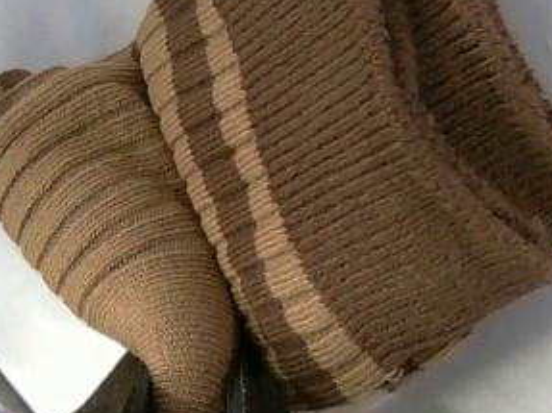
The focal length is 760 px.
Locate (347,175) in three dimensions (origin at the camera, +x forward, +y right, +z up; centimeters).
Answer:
(10.5, 1.0, 0.4)

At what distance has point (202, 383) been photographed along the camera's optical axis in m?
0.121

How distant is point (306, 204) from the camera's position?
4.33 inches

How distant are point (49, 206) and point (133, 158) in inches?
0.69

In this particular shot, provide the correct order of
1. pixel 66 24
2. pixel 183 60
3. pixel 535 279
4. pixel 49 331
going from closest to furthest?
pixel 535 279 → pixel 183 60 → pixel 66 24 → pixel 49 331

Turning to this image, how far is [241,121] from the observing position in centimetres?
11.7

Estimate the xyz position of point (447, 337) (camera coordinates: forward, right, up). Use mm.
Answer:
(105, 23, -18)

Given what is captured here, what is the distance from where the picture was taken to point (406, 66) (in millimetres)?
102

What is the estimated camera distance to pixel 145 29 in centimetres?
13.2

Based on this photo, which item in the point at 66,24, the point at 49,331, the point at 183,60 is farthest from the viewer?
the point at 49,331

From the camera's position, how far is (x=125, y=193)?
5.16 inches

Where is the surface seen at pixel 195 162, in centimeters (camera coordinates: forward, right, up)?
(12.7, -1.4, 0.7)

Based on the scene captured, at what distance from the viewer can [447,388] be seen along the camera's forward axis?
12.9 centimetres

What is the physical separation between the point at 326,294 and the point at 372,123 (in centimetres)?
2.6

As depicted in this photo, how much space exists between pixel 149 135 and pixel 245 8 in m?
0.034

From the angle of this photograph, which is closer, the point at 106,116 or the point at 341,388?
the point at 341,388

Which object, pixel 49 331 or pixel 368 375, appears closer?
pixel 368 375

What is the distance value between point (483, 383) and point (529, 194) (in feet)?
0.120

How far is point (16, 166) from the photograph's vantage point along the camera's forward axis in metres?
0.136

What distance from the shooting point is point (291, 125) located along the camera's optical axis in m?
0.110

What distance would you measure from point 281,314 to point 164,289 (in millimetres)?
21
